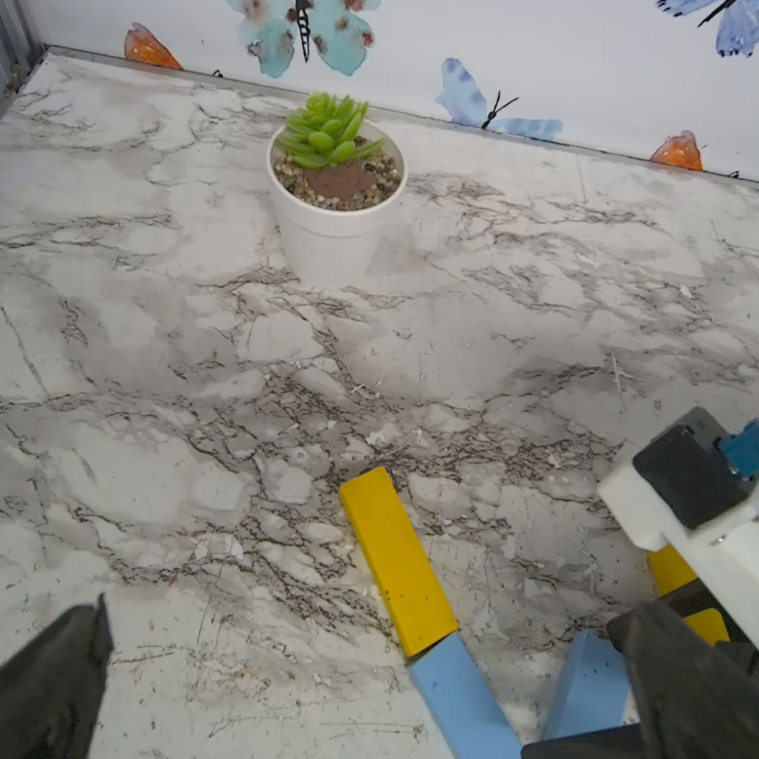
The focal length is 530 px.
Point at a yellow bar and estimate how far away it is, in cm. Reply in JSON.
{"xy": [414, 599], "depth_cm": 28.5}
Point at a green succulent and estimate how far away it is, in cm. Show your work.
Pixel: (319, 132)
Opposite edges: (278, 139), (363, 121)
Size in pixels = √((363 - 278)² + (139 - 121)²) = 87 px
Real size ≈ 5.5 cm
Depth = focal length × real size / size in pixels = 530 × 5.5 / 87 = 33.5 cm
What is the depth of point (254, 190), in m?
0.44
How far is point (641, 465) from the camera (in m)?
0.20
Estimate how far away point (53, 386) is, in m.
0.33
